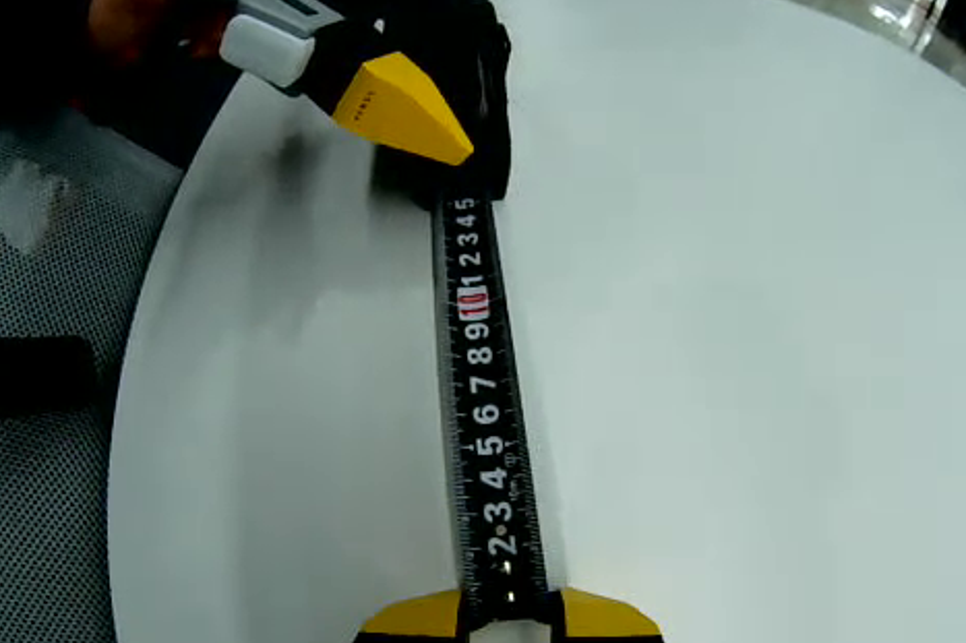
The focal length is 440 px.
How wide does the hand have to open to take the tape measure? About 23 millimeters.
